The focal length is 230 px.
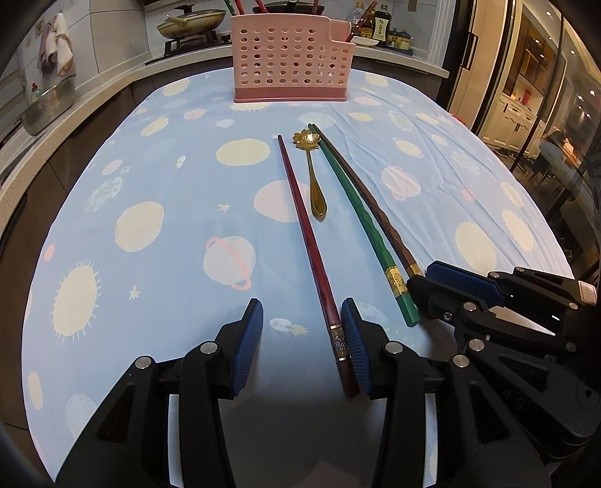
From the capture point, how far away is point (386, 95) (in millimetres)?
380

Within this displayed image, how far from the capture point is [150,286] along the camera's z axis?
125mm

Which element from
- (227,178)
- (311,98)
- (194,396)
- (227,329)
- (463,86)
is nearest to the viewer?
(194,396)

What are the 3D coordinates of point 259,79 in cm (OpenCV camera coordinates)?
(-6.1, -24.3, 27.5)

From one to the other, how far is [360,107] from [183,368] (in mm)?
380

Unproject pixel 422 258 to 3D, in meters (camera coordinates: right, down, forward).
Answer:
(0.087, 0.010, 0.150)

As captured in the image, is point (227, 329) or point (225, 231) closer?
point (227, 329)

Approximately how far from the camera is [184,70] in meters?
0.561

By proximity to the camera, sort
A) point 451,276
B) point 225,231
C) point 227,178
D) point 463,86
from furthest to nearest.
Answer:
point 463,86, point 227,178, point 225,231, point 451,276

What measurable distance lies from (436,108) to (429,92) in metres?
0.640

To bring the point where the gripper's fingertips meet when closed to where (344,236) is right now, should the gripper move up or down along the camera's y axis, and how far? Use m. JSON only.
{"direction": "up", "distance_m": 0.039}

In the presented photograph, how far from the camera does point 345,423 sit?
3.49 inches

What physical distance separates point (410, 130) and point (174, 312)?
34.7cm

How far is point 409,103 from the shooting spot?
1.216ft

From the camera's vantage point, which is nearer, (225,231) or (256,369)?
(256,369)

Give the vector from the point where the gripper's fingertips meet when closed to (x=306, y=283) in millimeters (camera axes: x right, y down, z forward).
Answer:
(4, -11, 4)

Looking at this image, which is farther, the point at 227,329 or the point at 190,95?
the point at 190,95

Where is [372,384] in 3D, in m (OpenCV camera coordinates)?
(0.024, 0.048, 0.065)

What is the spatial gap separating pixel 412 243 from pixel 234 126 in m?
0.231

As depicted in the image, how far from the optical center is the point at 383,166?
211 millimetres

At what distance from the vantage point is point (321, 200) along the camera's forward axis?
17.4 centimetres

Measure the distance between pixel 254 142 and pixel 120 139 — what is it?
230 mm

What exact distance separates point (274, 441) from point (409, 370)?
76 millimetres

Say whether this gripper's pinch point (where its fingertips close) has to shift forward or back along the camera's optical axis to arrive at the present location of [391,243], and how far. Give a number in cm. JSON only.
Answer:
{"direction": "forward", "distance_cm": 2.3}

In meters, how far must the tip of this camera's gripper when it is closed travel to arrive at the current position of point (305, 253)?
0.033

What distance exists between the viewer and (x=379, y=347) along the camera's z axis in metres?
0.079

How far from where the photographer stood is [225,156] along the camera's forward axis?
20.5 cm
